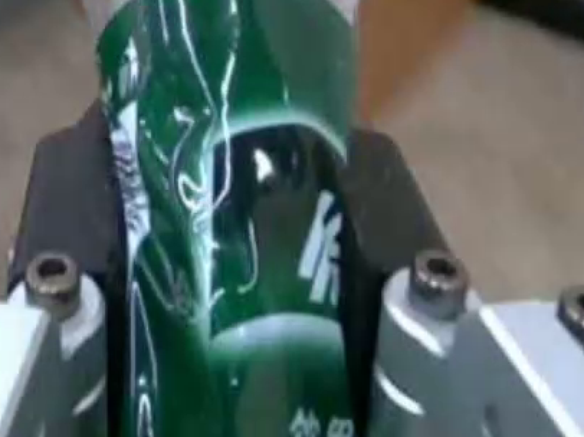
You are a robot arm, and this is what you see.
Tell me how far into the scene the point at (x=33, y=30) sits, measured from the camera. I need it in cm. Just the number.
85.9

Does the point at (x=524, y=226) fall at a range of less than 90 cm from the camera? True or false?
true

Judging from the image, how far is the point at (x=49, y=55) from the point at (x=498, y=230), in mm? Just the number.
525

